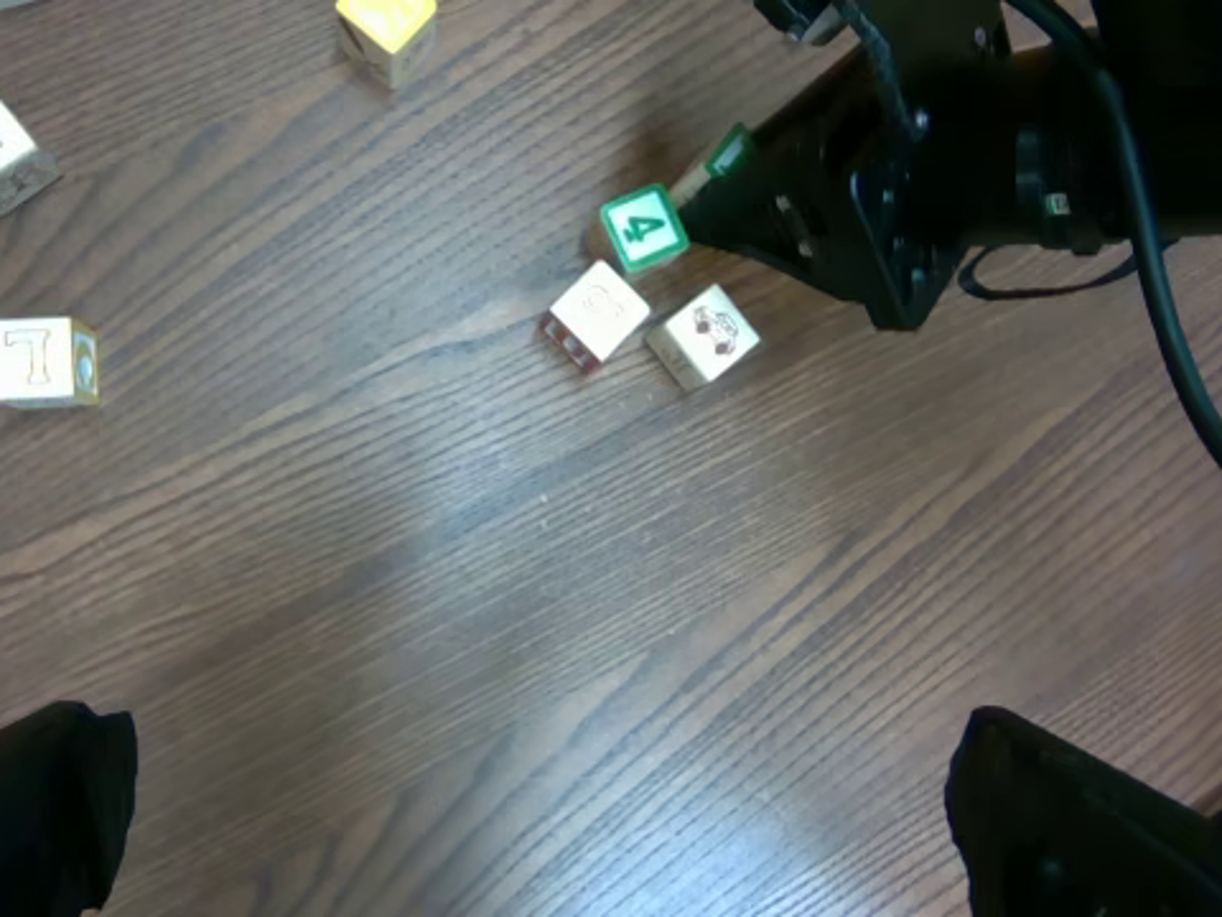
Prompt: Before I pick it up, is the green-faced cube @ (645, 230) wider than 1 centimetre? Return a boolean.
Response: True

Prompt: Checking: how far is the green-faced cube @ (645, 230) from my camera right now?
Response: About 33.4 centimetres.

